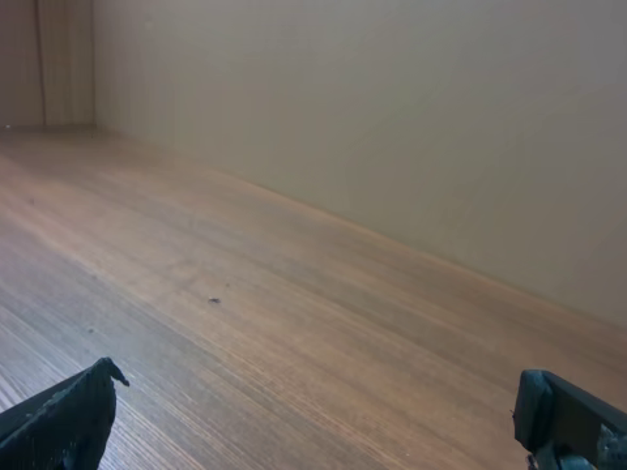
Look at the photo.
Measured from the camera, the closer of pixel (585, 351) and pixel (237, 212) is pixel (585, 351).
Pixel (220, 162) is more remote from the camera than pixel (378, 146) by eighteen centimetres.
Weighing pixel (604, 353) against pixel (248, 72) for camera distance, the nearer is pixel (604, 353).
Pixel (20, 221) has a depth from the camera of fifty-two centimetres.
